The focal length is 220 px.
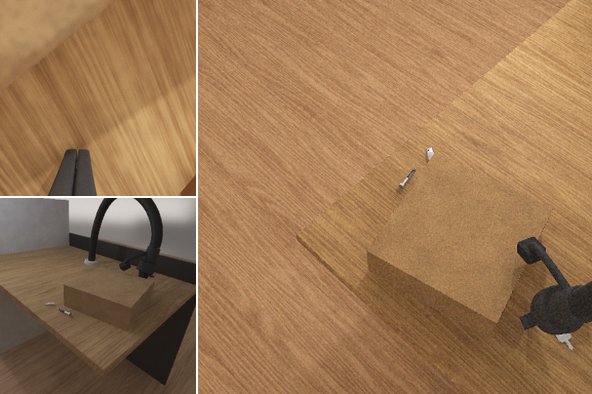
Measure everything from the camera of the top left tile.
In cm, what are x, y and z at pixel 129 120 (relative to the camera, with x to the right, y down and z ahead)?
(1.8, 1.2, 12.2)

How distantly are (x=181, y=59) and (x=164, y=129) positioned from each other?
0.04 metres

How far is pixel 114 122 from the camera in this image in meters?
0.12

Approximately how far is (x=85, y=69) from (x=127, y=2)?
0.04 meters

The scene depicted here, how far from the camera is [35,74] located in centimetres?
11.3

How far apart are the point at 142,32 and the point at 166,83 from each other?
0.096 ft

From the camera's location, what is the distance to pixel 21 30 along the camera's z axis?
1.9cm

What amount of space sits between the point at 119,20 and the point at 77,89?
0.04 metres

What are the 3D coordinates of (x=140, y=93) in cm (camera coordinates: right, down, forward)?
(2.3, -0.2, 11.7)

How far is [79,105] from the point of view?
119mm

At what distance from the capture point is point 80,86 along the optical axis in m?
0.12

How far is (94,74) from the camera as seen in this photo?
4.45 inches

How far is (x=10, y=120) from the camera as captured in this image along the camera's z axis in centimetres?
12.2

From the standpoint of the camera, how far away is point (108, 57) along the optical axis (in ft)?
0.36

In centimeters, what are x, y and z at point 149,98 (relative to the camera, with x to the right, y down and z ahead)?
(2.7, 0.0, 11.7)

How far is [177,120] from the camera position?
0.12 m
